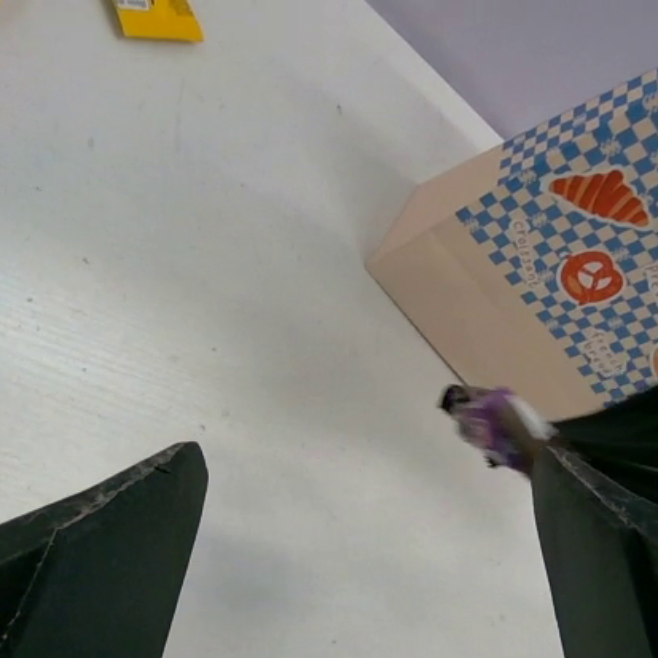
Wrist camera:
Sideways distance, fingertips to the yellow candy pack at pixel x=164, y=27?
The side-to-side move that centers the gripper on the yellow candy pack at pixel x=164, y=27 is 15.7 centimetres to the left.
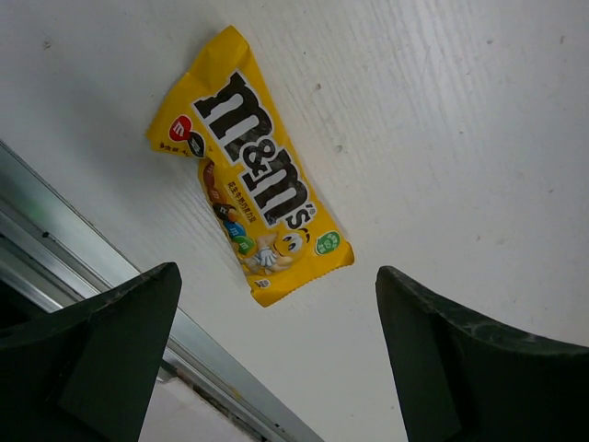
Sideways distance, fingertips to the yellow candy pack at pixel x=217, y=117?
The side-to-side move that centers the gripper on the yellow candy pack at pixel x=217, y=117 is 2.5 centimetres to the left.
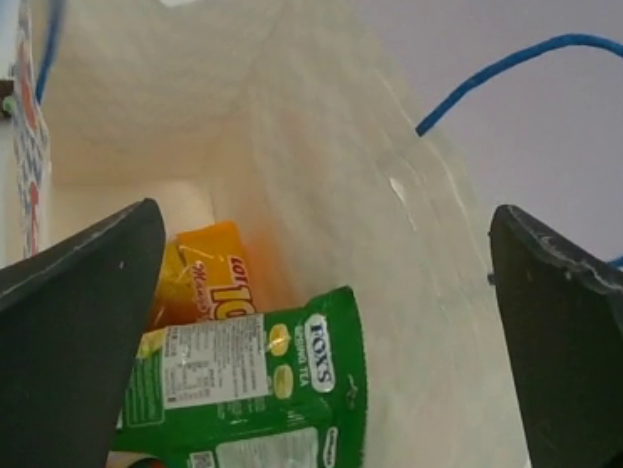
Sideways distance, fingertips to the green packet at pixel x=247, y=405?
The side-to-side move that centers the gripper on the green packet at pixel x=247, y=405 is 5.5 centimetres to the left.
